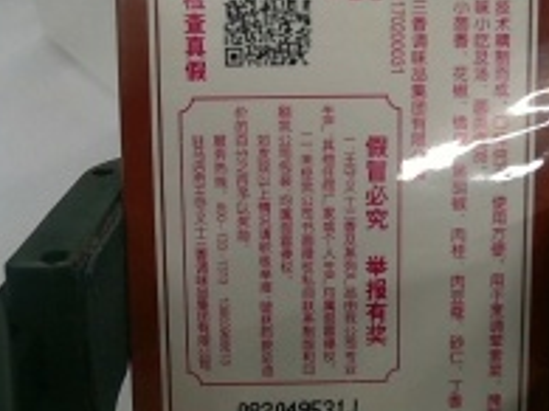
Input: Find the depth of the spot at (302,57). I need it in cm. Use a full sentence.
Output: The spot at (302,57) has a depth from the camera of 7.0 cm.
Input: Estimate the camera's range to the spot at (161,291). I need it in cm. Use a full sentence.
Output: Seen from the camera, the spot at (161,291) lies at a depth of 7.6 cm.
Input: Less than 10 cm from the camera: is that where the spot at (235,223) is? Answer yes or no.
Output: Yes
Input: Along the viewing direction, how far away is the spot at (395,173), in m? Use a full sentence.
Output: From the viewpoint of this photo, the spot at (395,173) is 0.073 m away.
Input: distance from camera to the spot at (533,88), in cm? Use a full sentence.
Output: Relative to the camera, the spot at (533,88) sits at a depth of 7.1 cm.
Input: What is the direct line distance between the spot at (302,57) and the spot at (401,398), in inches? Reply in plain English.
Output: Straight-line distance, the spot at (302,57) to the spot at (401,398): 1.7 in.
